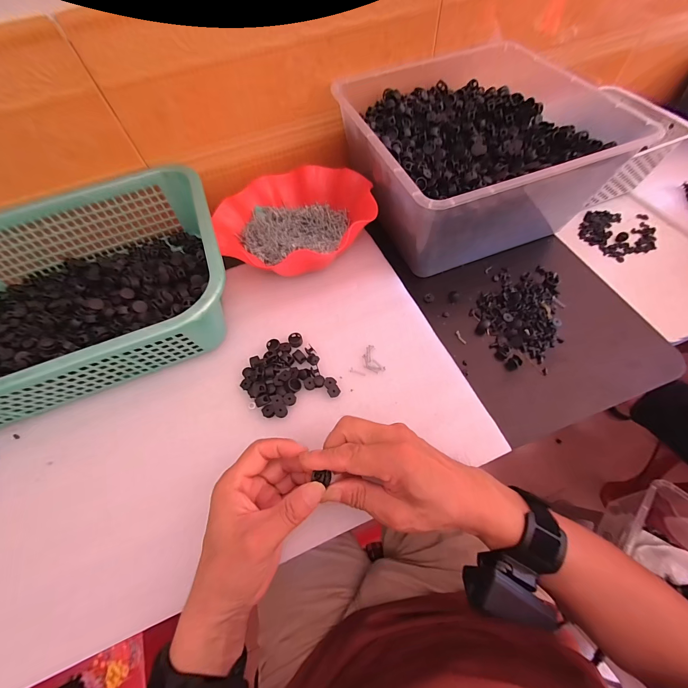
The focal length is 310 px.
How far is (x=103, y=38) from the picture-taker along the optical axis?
0.336m

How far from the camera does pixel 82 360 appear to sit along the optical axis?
0.302 metres

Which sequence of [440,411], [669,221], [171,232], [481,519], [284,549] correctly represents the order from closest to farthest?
1. [481,519]
2. [284,549]
3. [440,411]
4. [171,232]
5. [669,221]

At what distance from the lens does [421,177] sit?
0.399 metres

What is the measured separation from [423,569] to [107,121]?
27.74 inches

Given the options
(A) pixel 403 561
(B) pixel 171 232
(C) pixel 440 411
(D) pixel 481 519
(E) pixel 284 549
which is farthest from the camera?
(B) pixel 171 232

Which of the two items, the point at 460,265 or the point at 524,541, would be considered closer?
the point at 524,541

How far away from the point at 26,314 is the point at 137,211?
0.209m

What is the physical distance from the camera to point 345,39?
0.414 metres

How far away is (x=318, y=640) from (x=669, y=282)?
0.786 metres

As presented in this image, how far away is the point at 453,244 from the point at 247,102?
1.144 ft

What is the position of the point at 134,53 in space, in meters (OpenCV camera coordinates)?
(-0.240, -0.332, 0.352)

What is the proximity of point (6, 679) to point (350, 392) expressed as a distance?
390mm

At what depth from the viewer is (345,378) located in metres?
0.360

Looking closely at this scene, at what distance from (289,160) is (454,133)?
0.860 ft

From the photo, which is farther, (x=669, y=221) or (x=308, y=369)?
(x=669, y=221)

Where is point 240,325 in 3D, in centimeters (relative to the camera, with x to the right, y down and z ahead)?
(-13.6, -2.5, 40.5)

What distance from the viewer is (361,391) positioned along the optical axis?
0.351 metres

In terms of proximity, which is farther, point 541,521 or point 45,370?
point 45,370

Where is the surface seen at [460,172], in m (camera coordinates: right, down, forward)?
(0.161, -0.238, 0.426)

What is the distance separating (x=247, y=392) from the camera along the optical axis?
0.357m

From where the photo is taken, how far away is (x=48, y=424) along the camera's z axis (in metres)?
0.358

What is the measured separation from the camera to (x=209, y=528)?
9.50 inches
